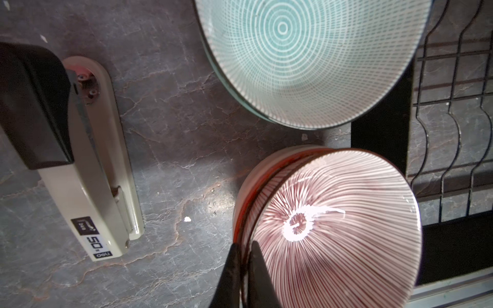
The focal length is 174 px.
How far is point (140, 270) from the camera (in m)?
0.181
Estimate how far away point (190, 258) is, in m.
0.186
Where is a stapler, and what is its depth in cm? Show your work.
Pixel: (88, 159)
Endpoints: (42, 47), (91, 259)
Size in the image = √((91 - 42)² + (259 - 47)²) = 218 px
True size ≈ 14.2 cm
Distance = focal length · true size / size in the image = 174 · 14.2 / 218 = 11.3 cm
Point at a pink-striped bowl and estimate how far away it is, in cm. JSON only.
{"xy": [333, 226], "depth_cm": 14.0}
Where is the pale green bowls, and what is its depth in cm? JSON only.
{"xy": [293, 53], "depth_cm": 12.0}
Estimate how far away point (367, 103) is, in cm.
9.0
